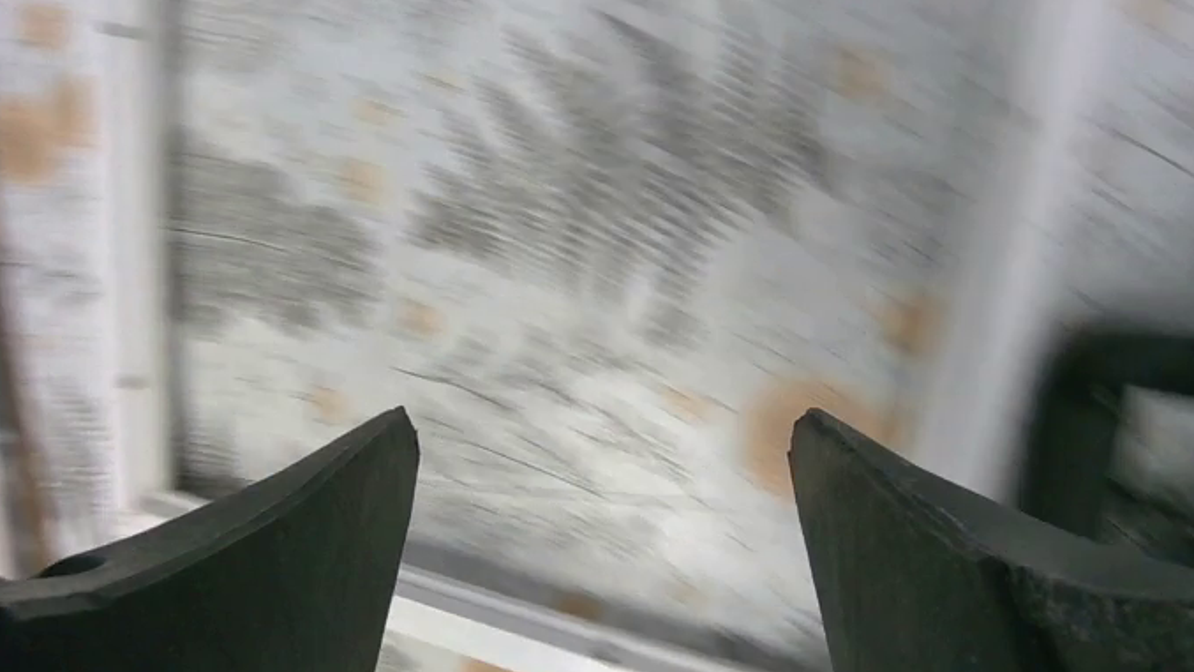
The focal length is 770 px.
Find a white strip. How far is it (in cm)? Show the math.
Position in the image: (1006, 288)
Edges: (988, 182), (1071, 202)
Span in pixels = √((1071 - 988)² + (202 - 182)²) = 85 px
Actual span ≈ 2.4 cm
Depth = focal length × actual span / span in pixels = 770 × 2.4 / 85 = 21.7 cm
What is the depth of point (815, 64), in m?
0.24
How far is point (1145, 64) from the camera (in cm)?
21.2
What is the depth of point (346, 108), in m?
0.29
